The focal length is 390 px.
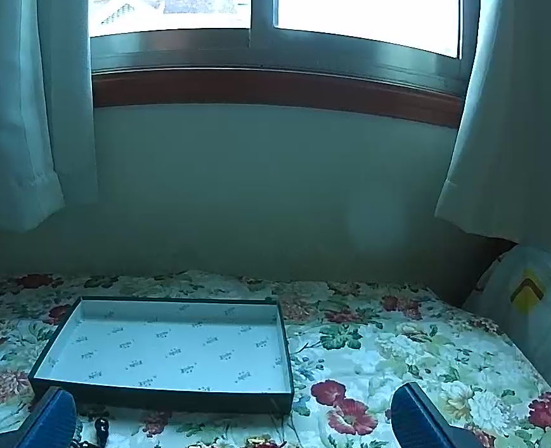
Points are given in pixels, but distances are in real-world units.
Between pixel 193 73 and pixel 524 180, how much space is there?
0.675 metres

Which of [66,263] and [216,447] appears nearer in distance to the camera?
[216,447]

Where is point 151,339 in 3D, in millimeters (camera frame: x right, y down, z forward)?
(-184, 169, 538)

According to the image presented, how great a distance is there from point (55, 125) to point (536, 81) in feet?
2.912

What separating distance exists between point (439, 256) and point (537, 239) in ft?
0.867

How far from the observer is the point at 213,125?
29.48 inches

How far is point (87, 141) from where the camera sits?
656mm

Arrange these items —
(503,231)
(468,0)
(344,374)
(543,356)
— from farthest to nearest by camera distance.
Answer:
(468,0) > (503,231) > (543,356) > (344,374)

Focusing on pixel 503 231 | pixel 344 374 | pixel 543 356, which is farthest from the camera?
pixel 503 231

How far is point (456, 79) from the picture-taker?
86.5 cm

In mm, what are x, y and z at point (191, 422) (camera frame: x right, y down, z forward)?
(-94, 226, 398)

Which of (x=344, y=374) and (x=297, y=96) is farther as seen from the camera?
(x=297, y=96)

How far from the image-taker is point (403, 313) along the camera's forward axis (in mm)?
694

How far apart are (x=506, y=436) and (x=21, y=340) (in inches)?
28.44

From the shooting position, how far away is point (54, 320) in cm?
57.1

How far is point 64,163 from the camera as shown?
0.633 metres

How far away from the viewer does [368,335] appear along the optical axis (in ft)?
1.950

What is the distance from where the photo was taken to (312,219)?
0.830 m

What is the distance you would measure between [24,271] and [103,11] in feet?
2.154

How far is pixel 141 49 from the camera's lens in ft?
2.648

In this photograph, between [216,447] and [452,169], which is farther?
[452,169]

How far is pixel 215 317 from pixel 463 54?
2.780 ft

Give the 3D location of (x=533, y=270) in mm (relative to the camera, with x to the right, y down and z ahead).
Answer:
(545, 73, 684)
